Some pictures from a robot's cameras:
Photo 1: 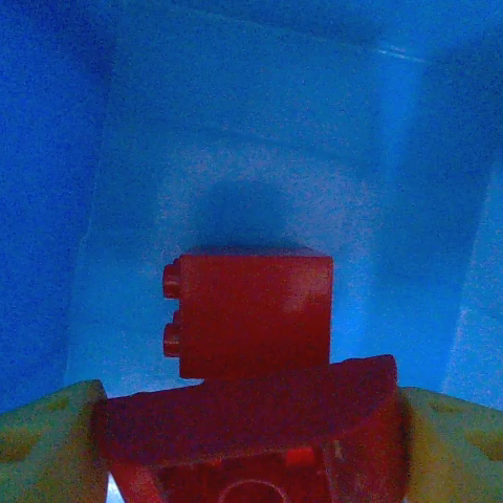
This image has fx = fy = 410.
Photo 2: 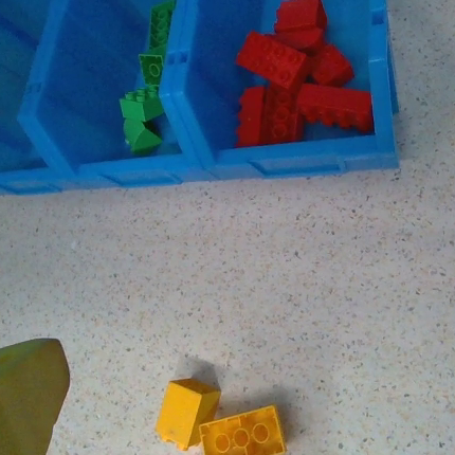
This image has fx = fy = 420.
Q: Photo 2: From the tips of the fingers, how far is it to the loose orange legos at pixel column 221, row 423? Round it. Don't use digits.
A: twenty-five centimetres
